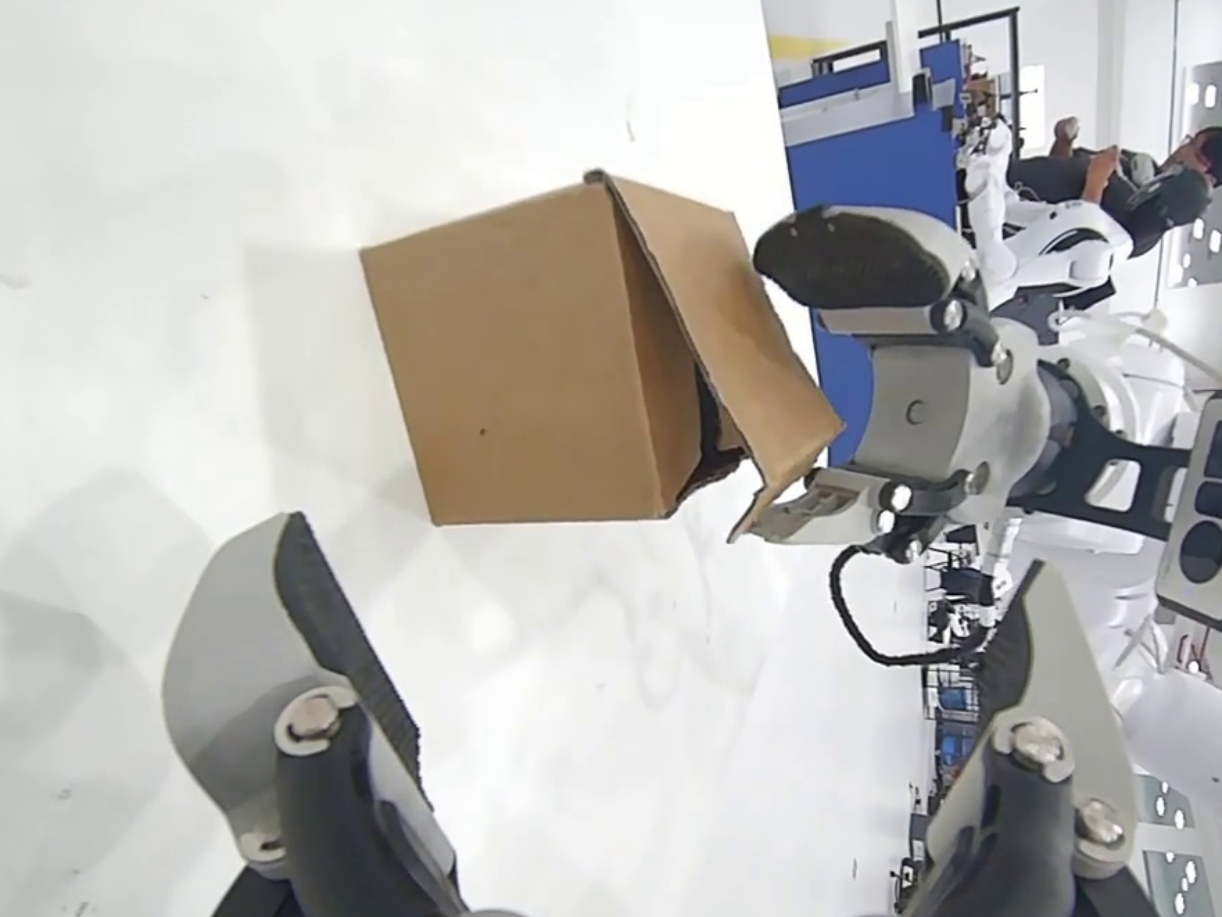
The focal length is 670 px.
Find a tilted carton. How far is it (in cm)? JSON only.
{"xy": [523, 375], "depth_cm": 17.4}
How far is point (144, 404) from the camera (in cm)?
13.1
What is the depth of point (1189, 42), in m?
5.712
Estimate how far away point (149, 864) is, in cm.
13.1
